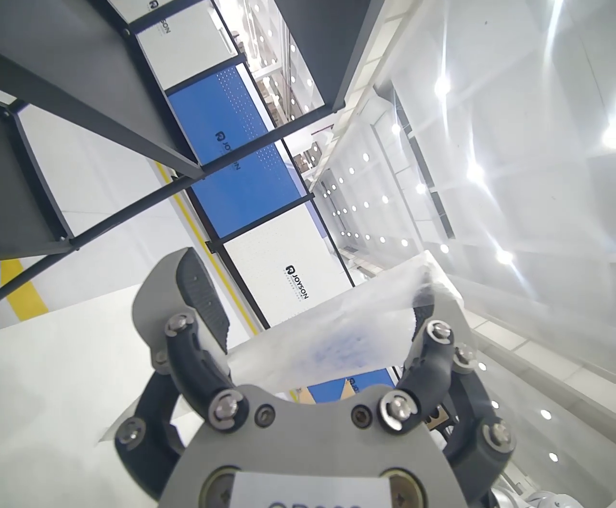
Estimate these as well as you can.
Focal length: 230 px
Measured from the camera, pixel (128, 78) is 34 centimetres away.
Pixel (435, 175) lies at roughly 853 centimetres from the camera.
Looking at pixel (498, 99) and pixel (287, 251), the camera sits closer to pixel (287, 251).
